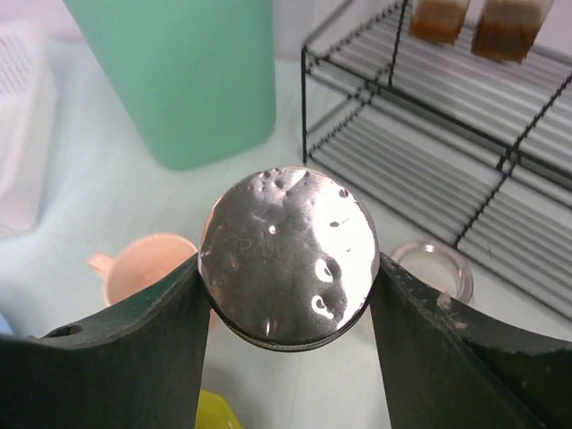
Please tell me the depth of the point at 414,261 as seen from the camera. In millimetres, please. Digits only.
=> 309
What distance is the point at 169,334 from the camera at, in millimetres? Digits only.
=> 92
I'd like the distance from the camera to the point at 38,251. In millimetres, please. Digits only.
=> 461
Where along the depth axis is the point at 490,74, counting from the camera, in millimetres? Digits only.
=> 589
The point at 126,388 vs the point at 315,286: is the first one nearer the camera?
=> Yes.
How far does the point at 169,334 sit from the point at 414,261, in millimetres? Digits only.
=> 255
